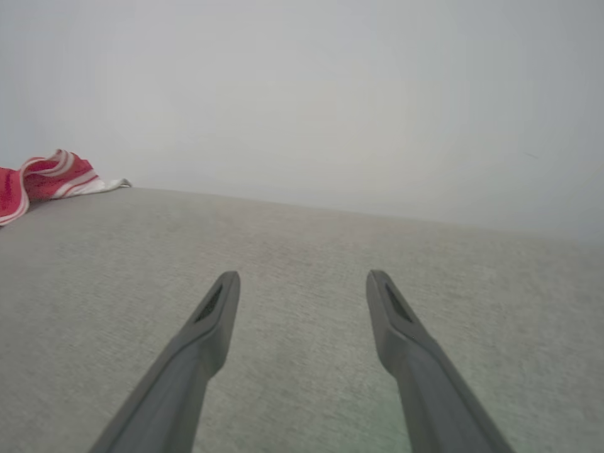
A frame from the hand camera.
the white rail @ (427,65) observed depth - No white rail in this image.
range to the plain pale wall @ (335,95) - 41 cm.
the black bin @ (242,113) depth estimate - Black bin not visible.
